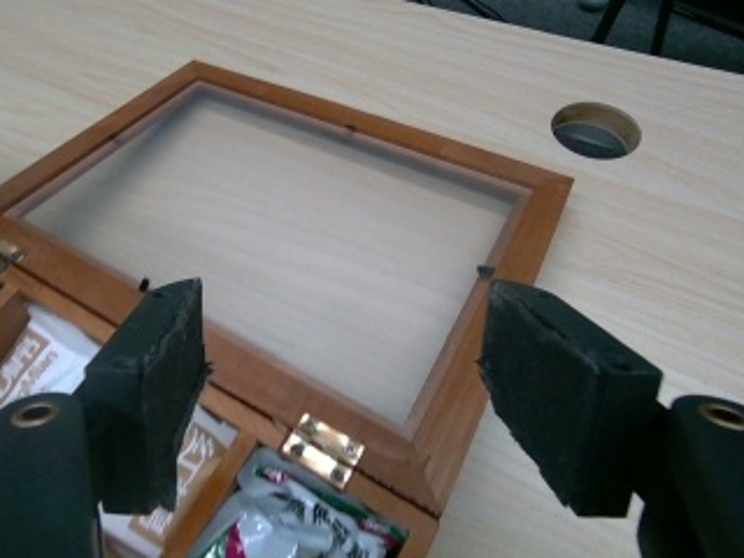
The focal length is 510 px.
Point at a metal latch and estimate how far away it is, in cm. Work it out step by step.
Pixel: (319, 447)
Edges: (292, 433), (351, 467)
Size in the image = √((351 - 292)² + (467 - 433)²) = 68 px
Actual size ≈ 2.2 cm
Depth = focal length × actual size / size in the image = 510 × 2.2 / 68 = 16.5 cm
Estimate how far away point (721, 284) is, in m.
0.242
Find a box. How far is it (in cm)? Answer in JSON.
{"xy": [345, 222], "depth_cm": 28.3}
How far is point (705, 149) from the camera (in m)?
0.286
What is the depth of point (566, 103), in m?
0.316
